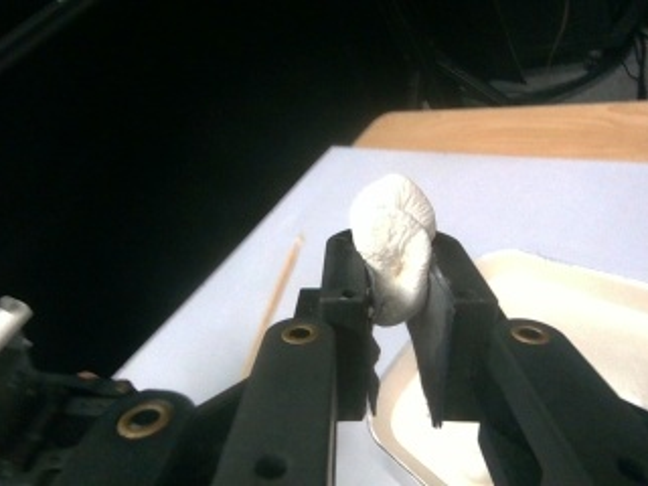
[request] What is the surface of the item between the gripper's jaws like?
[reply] Wrinkled and creased
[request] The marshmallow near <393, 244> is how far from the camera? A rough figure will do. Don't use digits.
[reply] Ninety-two millimetres.
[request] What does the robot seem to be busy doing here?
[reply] It seems to be picking up or moving a small item at a table with a tray and a thin stick.
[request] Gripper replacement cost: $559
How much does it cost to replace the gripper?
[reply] $559
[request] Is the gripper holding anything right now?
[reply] Yes, it is holding a soft-looking white lump that looks like a marshmallow.
